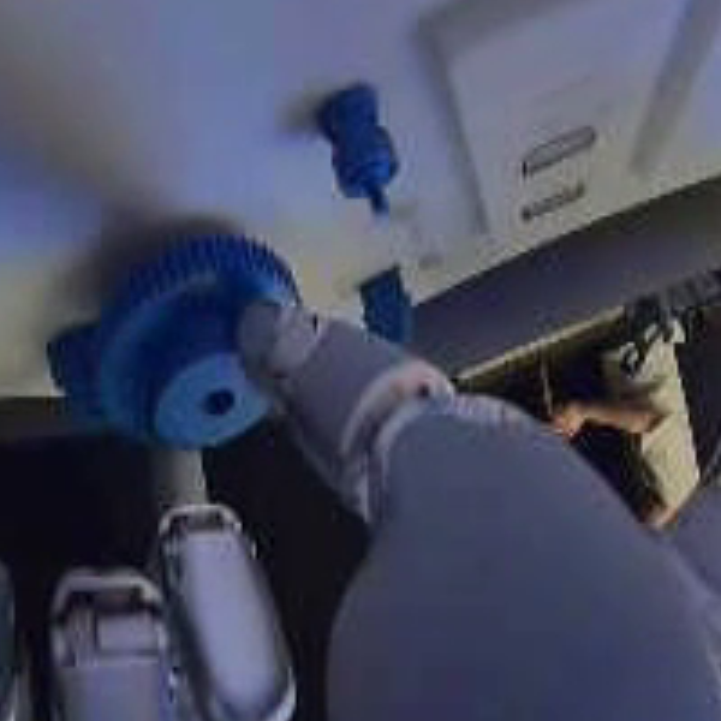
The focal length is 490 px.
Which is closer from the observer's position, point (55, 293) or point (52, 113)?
point (52, 113)

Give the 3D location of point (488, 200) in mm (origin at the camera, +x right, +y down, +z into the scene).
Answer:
(43, -44, 163)

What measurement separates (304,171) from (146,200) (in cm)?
4.0

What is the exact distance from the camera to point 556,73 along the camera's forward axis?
0.108 m

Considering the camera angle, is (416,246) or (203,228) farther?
(416,246)

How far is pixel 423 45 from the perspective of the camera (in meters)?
0.099

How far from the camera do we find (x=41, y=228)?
9.5cm

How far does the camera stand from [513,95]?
112 millimetres

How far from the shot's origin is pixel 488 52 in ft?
0.313

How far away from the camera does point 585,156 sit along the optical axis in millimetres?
153

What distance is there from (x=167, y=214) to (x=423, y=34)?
0.222ft

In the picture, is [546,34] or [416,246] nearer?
[546,34]

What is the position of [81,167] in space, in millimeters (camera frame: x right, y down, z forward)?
(-54, -34, 88)

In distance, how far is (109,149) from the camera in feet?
0.289

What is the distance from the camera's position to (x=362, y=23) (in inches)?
3.49

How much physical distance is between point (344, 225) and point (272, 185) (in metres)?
0.040

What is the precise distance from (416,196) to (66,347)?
4.55 inches

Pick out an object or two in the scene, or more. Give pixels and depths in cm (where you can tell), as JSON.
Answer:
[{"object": "small blue peg", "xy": [358, 138], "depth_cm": 10.6}, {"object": "gear", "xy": [178, 340]}]
